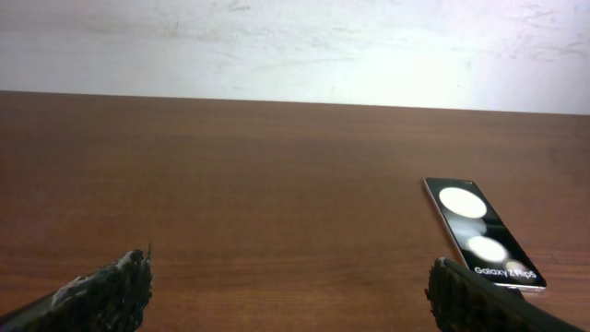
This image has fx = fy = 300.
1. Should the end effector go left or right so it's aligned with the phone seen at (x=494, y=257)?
I'm going with right.
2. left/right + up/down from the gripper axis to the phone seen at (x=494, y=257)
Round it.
You'd move 21 cm to the right and 15 cm down.
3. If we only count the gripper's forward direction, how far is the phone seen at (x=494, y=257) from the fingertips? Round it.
Roughly 17 cm.
